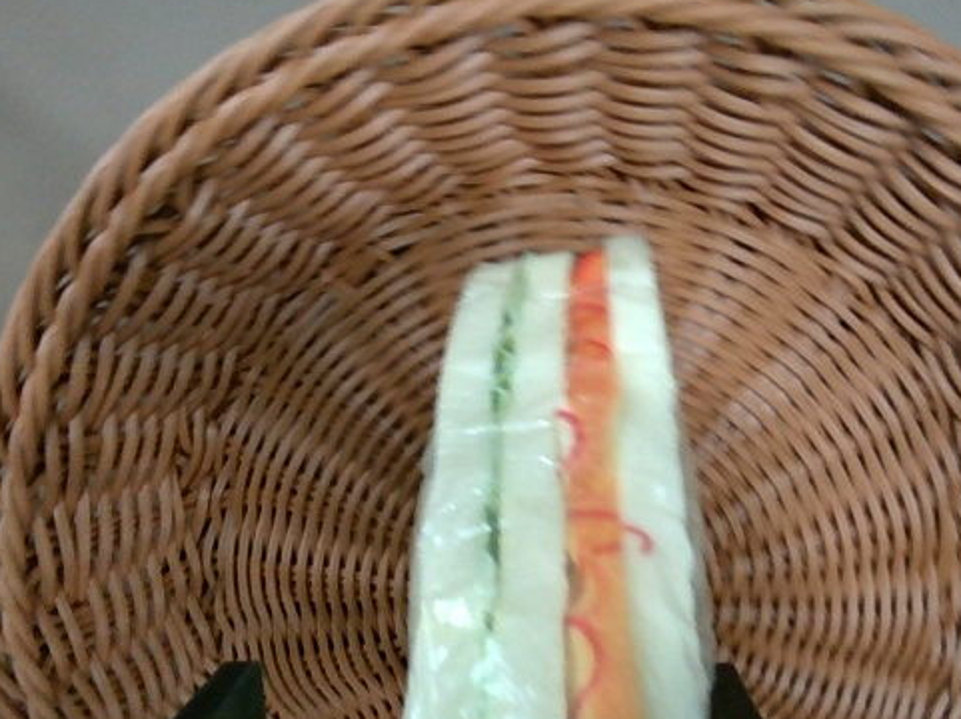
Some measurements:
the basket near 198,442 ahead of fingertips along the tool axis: 6.1 cm
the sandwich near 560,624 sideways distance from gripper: right 1.5 cm
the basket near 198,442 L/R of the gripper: left
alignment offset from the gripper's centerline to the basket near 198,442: left 8.4 cm and up 4.0 cm
